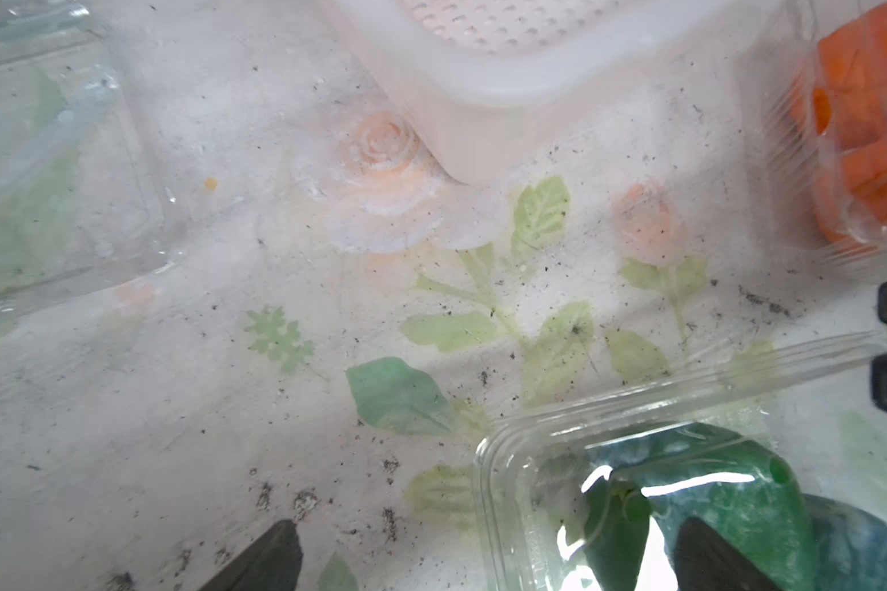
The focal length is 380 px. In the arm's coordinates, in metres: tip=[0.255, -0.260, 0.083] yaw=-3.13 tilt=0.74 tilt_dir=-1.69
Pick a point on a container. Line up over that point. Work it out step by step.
Container: at (788, 397)
Where the gripper would land: (474, 497)
Offset right in the image ~ 0.159 m
Offset up in the image ~ 0.041 m
Image right, in the arm's axes = (cos(yaw), sin(yaw)) = (cos(-3.13), sin(-3.13)) = (-1.000, -0.012)
Image up, in the arm's axes = (-sin(yaw), cos(yaw)) = (0.012, -1.000)
Move = offset right * image right + offset up * image up = 0.159 * (-1.000, -0.012) + 0.041 * (0.012, -1.000) = (-0.159, -0.043) m
Target = tip + move = (0.255, -0.260) + (-0.159, -0.043) = (0.096, -0.303) m
Length of the move = sqrt((-0.159)**2 + (-0.043)**2) = 0.165 m
Lined up already (within 0.02 m)? 0.165 >= 0.02, so no
